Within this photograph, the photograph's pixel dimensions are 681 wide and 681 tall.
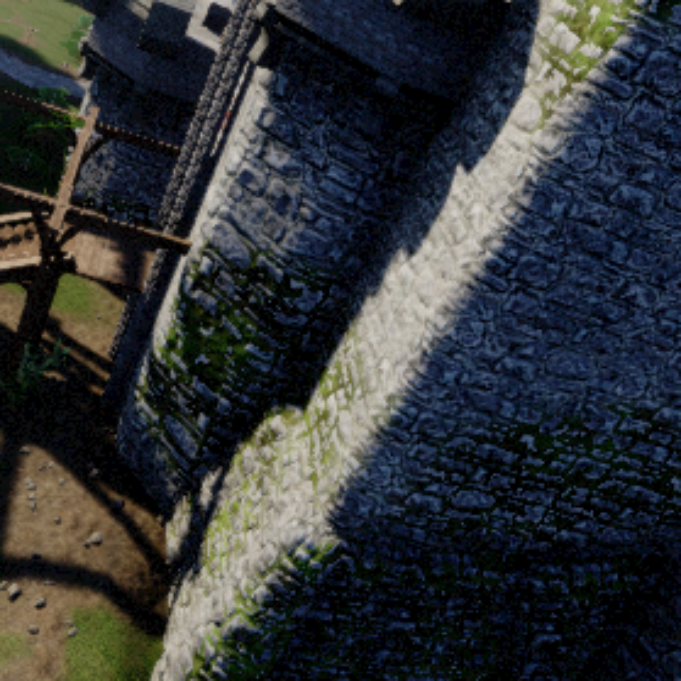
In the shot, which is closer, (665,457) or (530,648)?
(665,457)

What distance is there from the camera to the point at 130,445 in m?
22.6

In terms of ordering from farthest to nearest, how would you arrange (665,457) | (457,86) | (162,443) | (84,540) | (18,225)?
(18,225) → (162,443) → (84,540) → (665,457) → (457,86)

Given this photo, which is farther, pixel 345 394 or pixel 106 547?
pixel 106 547

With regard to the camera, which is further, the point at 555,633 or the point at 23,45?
the point at 23,45

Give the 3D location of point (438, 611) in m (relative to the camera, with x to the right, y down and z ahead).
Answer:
(1.94, 5.61, 17.87)

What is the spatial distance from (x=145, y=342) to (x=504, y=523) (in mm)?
11336

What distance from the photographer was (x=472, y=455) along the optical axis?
15.9 metres

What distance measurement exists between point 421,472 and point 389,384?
6.45ft

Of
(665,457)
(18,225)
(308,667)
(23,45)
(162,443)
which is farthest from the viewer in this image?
(23,45)

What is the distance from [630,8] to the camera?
11.2 metres

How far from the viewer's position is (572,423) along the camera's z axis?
15713 millimetres

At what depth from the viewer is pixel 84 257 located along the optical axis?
72.8 feet

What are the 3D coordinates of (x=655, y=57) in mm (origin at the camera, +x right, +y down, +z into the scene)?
(4481, -4139, 11387)

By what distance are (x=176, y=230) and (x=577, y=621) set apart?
13.2 meters

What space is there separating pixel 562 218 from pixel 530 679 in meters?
11.3

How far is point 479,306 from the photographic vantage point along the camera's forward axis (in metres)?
13.8

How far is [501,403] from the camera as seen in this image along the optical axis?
49.7 ft

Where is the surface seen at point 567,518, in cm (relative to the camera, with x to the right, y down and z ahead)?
(455, 352, 1738)

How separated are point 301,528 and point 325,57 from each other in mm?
9629

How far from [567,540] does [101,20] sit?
2198cm

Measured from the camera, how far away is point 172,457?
21.7 m

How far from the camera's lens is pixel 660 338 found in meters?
14.7
